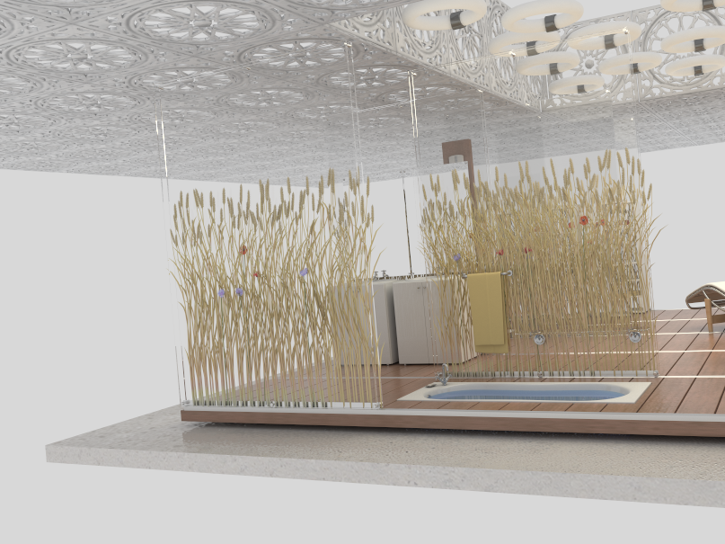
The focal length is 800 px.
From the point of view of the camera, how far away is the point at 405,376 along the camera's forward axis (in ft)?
23.0

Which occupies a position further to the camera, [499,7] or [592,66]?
[499,7]

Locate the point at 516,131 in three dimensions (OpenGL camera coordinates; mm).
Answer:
(1220, 1113, -6283)

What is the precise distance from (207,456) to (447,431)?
5.44 feet

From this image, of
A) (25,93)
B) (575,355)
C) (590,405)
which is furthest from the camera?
(25,93)

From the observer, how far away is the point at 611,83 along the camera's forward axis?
5908 mm

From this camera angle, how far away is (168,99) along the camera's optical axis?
20.8 feet

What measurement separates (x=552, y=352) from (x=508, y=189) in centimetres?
134

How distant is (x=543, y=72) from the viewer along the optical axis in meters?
6.15

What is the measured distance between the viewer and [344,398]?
5.73 meters

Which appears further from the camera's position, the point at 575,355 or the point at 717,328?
the point at 717,328

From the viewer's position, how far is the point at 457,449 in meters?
5.01

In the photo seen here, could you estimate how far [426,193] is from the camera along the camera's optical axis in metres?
6.68

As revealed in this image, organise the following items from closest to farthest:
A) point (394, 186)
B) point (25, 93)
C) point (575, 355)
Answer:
1. point (575, 355)
2. point (25, 93)
3. point (394, 186)

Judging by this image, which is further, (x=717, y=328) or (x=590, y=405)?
(x=717, y=328)

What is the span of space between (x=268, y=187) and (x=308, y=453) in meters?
1.97

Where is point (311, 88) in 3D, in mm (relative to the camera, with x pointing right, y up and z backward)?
(-369, 1320, -5705)

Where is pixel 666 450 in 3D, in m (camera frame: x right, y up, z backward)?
(1.74, -1.02, -4.57)

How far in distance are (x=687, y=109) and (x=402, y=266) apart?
5.98 meters

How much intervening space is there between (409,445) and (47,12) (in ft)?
11.9

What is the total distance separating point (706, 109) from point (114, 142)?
333 inches

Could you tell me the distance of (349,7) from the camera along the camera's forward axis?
542 centimetres

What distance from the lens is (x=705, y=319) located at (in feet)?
30.0
